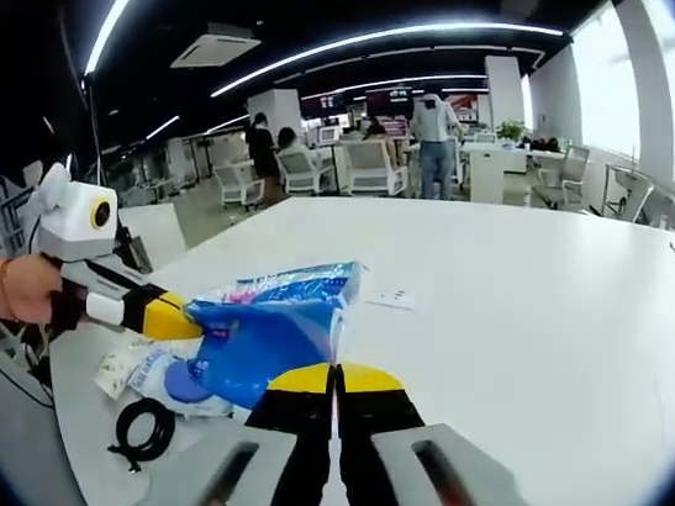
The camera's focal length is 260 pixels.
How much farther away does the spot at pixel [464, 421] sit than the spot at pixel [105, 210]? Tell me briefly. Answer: 0.05 m behind.
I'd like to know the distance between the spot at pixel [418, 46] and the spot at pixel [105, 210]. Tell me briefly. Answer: About 5.39 m, straight-line.
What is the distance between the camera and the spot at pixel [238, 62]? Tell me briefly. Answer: 3.43 m from the camera.
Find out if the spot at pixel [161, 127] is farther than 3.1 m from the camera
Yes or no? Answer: Yes.
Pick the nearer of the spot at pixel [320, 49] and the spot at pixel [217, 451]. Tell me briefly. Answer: The spot at pixel [217, 451], by the look of it.
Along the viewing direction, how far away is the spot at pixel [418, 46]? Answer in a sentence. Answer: The camera is 3.55 m from the spot at pixel [418, 46].
